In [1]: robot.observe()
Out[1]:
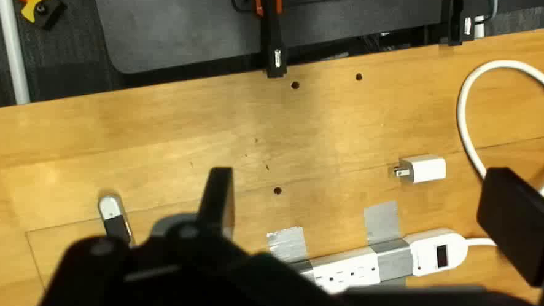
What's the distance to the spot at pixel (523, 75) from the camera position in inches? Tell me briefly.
23.2 inches, roughly.
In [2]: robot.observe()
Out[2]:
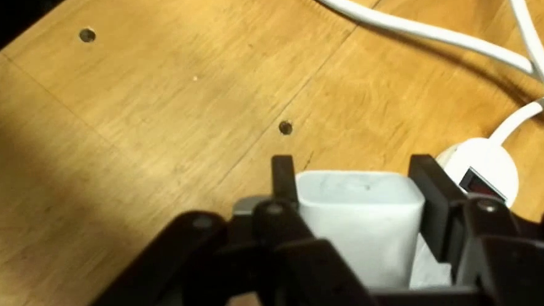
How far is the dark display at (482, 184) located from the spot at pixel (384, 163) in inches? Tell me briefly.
2.5 inches or so.
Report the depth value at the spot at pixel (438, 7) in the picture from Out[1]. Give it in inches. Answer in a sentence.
The depth is 21.8 inches.
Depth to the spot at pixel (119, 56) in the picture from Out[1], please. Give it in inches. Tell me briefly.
Maybe 20.4 inches.
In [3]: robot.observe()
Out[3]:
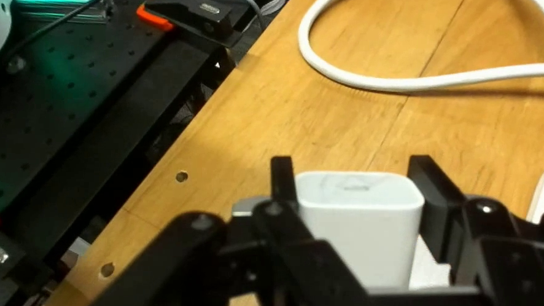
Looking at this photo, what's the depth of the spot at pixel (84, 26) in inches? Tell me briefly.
Around 16.9 inches.
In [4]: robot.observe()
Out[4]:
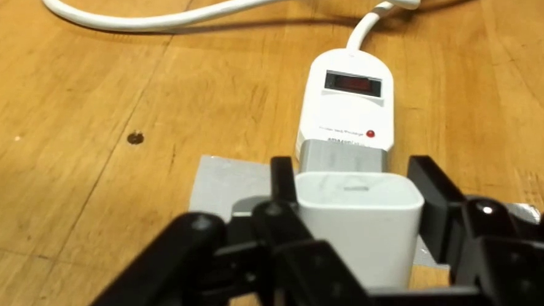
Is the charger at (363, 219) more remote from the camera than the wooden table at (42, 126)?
no
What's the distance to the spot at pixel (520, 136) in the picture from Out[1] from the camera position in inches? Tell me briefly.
Around 23.7 inches.
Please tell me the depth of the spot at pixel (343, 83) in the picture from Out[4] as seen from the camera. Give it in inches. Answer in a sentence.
It's roughly 10.1 inches from the lens.
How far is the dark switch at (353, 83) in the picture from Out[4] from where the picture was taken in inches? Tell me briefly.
10.1 inches from the camera.
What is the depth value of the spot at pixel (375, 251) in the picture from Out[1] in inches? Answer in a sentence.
The camera is 23.2 inches from the spot at pixel (375, 251) in the picture from Out[1].
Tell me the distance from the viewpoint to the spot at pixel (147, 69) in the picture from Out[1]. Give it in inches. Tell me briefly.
Roughly 20.7 inches from the viewpoint.
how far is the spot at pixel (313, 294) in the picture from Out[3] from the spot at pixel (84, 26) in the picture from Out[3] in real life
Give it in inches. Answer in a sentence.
It comes to 16.4 inches.
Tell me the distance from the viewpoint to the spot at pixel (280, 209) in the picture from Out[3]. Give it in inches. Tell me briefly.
About 4.9 inches.
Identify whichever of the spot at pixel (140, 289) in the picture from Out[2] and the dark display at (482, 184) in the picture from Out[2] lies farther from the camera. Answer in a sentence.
The dark display at (482, 184) in the picture from Out[2] is the farther one.
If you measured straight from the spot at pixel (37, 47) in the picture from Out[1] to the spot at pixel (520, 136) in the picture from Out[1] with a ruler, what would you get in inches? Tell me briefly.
49.6 inches
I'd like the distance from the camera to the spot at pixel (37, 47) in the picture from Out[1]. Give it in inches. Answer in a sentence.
I'd say 51.6 inches.
